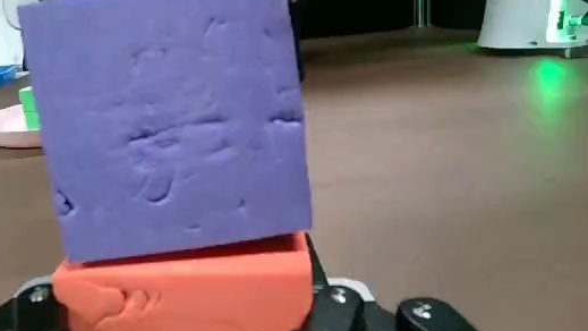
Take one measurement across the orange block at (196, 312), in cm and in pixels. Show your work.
True size: about 5.5 cm
Edges: (70, 328), (312, 298)
Apparent size = sqrt((312 - 70)^2 + (328 - 298)^2) = 244 px
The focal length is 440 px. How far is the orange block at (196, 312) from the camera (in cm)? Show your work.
Distance = focal length * true size / apparent size = 440 * 5.5 / 244 = 9.9 cm
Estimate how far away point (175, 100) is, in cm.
9.0
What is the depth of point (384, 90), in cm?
55.5
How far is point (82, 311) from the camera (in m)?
0.098
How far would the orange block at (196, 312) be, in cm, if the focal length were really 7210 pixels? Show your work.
Distance = focal length * true size / apparent size = 7210 * 5.5 / 244 = 162.5 cm
